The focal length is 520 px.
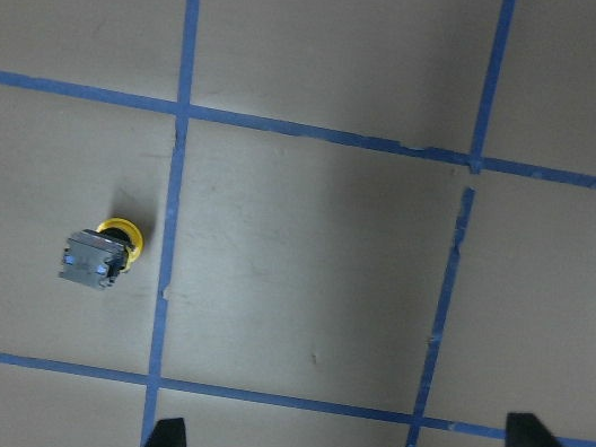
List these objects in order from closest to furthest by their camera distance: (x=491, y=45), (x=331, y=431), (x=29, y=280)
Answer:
1. (x=491, y=45)
2. (x=29, y=280)
3. (x=331, y=431)

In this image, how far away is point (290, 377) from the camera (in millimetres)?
468

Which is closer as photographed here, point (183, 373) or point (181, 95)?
point (181, 95)

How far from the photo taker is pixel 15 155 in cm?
42.8

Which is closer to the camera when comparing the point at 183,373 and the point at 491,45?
the point at 491,45

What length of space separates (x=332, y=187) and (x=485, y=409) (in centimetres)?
25.0

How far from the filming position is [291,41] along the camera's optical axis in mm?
413

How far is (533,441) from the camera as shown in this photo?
12.5 centimetres

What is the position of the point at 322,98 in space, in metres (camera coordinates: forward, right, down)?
(0.422, 0.019, -0.100)

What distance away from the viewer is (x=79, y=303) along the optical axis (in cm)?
45.2

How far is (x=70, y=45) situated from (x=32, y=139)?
0.081 m

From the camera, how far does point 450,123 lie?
426 mm

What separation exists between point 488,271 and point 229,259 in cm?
22.3

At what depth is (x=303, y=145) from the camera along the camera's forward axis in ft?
1.406

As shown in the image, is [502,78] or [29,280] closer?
[502,78]

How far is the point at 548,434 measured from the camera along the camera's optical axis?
12.9 centimetres

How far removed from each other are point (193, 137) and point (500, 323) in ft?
1.015

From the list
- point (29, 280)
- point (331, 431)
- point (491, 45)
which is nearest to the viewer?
point (491, 45)

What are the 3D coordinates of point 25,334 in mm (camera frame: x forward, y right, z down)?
(457, -239, 98)

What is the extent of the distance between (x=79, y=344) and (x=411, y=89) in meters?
0.357

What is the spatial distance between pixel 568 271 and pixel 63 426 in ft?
1.549

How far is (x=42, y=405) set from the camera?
18.52 inches

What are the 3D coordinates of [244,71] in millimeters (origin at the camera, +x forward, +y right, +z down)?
(417, -42, -120)
